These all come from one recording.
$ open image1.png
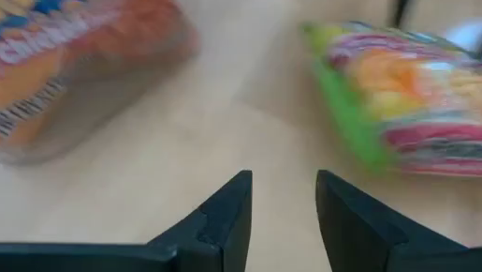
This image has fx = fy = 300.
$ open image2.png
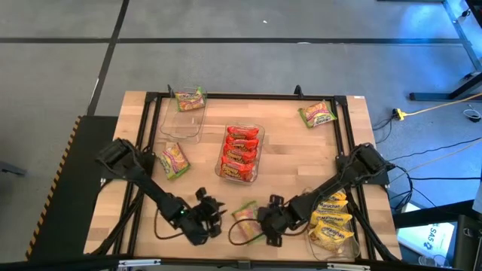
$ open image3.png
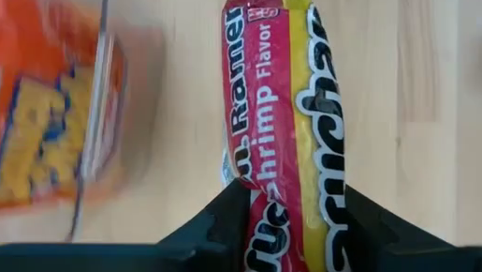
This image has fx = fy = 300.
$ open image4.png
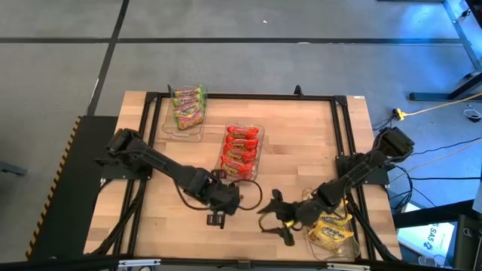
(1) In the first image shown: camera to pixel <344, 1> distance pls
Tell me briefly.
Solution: The z-distance from the camera to pixel <344, 1> is 25.5 cm.
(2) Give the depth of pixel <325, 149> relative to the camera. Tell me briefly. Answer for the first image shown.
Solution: Seen from the camera, pixel <325, 149> lies at a depth of 18.3 cm.
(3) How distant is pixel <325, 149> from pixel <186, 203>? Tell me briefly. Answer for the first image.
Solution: The estimated distance from pixel <325, 149> to pixel <186, 203> is 8.8 cm.
